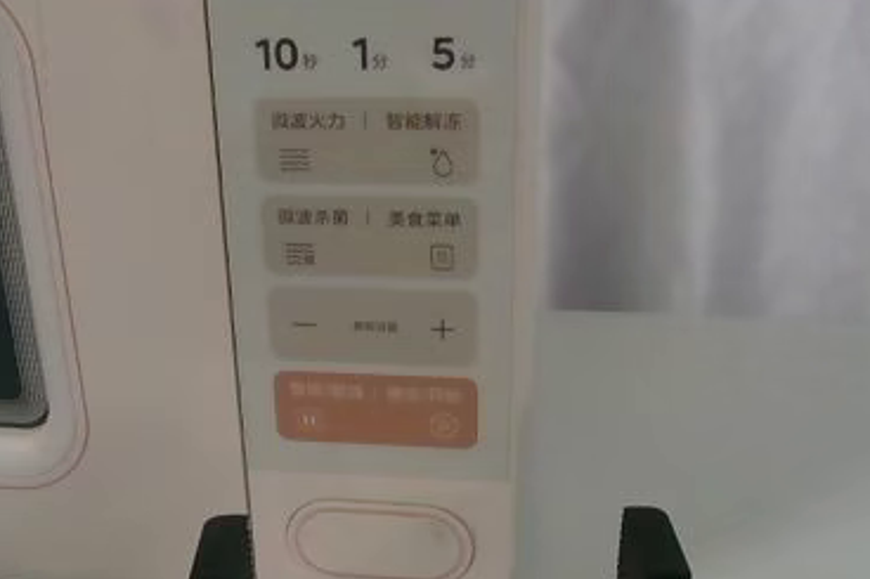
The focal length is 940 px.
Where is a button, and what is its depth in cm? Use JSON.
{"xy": [379, 540], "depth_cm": 28.3}
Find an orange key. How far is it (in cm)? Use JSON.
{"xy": [374, 410], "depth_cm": 26.7}
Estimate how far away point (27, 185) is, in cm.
26.2
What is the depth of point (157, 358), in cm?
27.2
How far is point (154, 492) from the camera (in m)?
0.289
